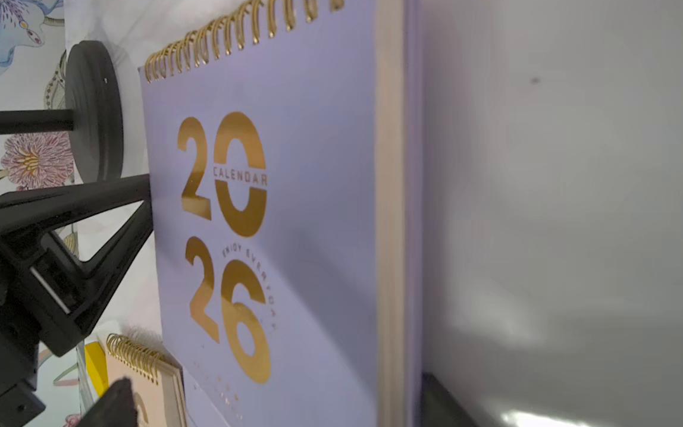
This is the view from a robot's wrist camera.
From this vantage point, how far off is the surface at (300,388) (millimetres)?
109 millimetres.
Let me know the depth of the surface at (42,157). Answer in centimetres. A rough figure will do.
44 centimetres.
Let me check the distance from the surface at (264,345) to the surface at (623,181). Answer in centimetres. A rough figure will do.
9 centimetres.
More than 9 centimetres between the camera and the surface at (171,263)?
Yes.
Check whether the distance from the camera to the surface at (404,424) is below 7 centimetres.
No.
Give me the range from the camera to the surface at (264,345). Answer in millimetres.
120 millimetres.
